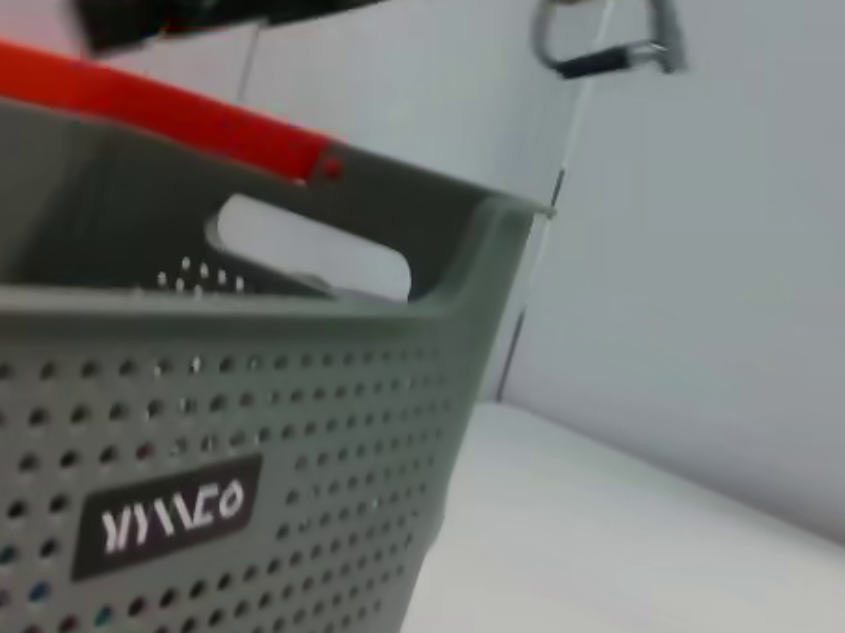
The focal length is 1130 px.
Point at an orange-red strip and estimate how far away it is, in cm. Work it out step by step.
Location: (136, 101)
Opposite edges: (128, 125), (141, 76)
Span in pixels = sqrt((141 - 128)**2 + (125 - 76)**2) = 51 px
True span ~ 2.3 cm
Distance = focal length * true span / span in pixels = 1130 * 2.3 / 51 = 51.0 cm
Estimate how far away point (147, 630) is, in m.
0.29
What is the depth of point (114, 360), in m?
0.25
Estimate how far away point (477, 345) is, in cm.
40.0
